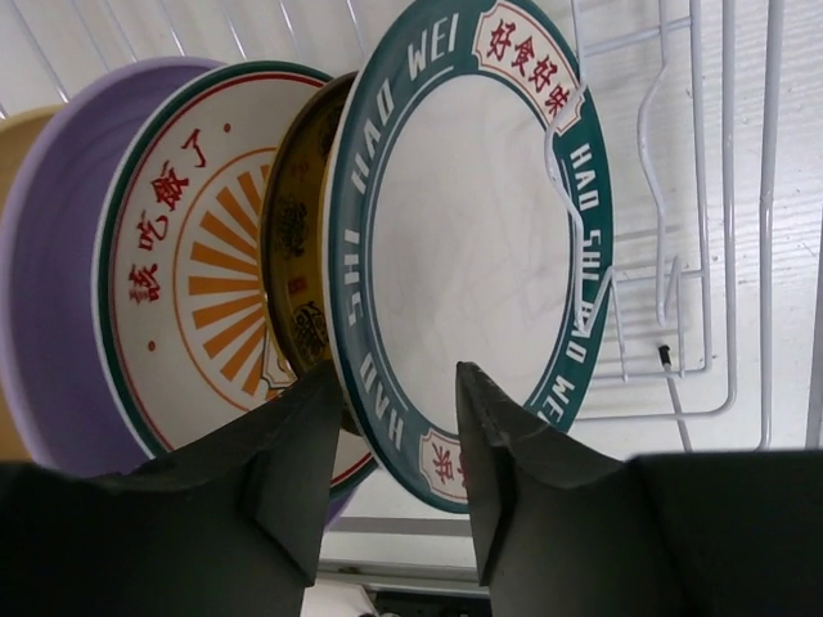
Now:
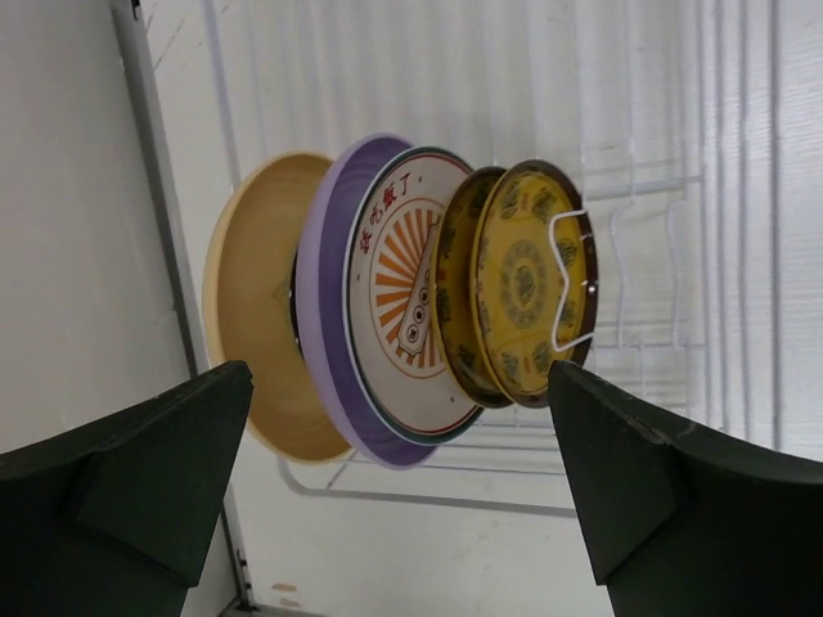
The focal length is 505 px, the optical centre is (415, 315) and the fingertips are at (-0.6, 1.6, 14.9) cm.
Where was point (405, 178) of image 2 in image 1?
[193, 140]
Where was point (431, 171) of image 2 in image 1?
[248, 105]
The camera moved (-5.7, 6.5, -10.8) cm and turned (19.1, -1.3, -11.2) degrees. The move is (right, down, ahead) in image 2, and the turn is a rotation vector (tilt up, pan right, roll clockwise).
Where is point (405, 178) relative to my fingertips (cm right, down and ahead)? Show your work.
Match in image 1: (193, 140)
Lens distortion: small
Without the rotation = (193, 140) rotated by (-19.1, 1.3, 11.2) degrees = (240, 280)
Parallax in x = 240 - 405 = -165 px
Pixels from centre = 240 - 415 = -175 px
Depth = (focal length · move right - pixels from centre · move ahead) / parallax = (505 · (-5.7) - (-175) · (-10.8)) / (-165) = (-2878.5 - 1890) / (-165) = -4768.5 / (-165) = 28.9 cm
Right of the camera = (x - centre x) · depth / focal length = (405 - 415) · 28.9 / 505 = -0.6 cm
Down from the camera = (y - centre y) · depth / focal length = (178 - 315) · 28.9 / 505 = -7.8 cm
From the fingertips = (right, down, depth) - fingertips = (-0.6, -7.8, 28.9) - (-0.6, 1.6, 14.9) = (0.0, -9.4, 14.0) cm
Between the fingers? no
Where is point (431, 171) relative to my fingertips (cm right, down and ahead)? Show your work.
Match in image 1: (248, 105)
Lens distortion: small
Without the rotation = (248, 105) rotated by (-19.1, 1.3, 11.2) degrees = (298, 260)
Parallax in x = 298 - 431 = -133 px
Pixels from centre = 298 - 415 = -117 px
Depth = (focal length · move right - pixels from centre · move ahead) / parallax = (505 · (-5.7) - (-117) · (-10.8)) / (-133) = (-2878.5 - 1263.6) / (-133) = -4142.1 / (-133) = 31.1 cm
Right of the camera = (x - centre x) · depth / focal length = (431 - 415) · 31.1 / 505 = 1.0 cm
Down from the camera = (y - centre y) · depth / focal length = (171 - 315) · 31.1 / 505 = -8.9 cm
From the fingertips = (right, down, depth) - fingertips = (1.0, -8.9, 31.1) - (-0.6, 1.6, 14.9) = (1.6, -10.5, 16.2) cm
Between the fingers? no
